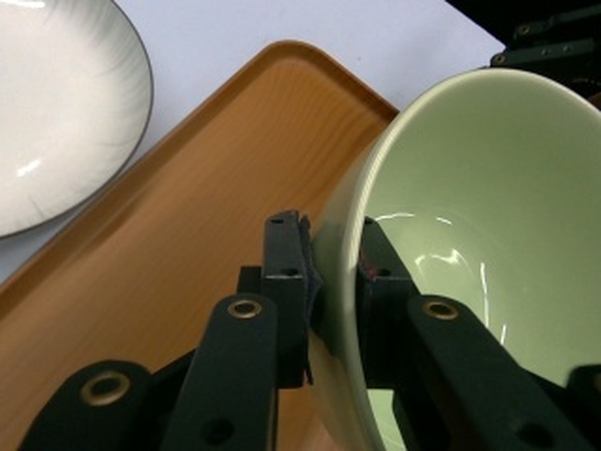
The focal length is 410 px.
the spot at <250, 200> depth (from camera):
24 cm.
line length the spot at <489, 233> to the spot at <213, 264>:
14 cm.
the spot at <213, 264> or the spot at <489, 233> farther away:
The spot at <213, 264>.
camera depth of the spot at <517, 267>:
15 cm.
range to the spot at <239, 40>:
29 cm.
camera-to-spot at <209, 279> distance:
21 cm.
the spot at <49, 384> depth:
17 cm.
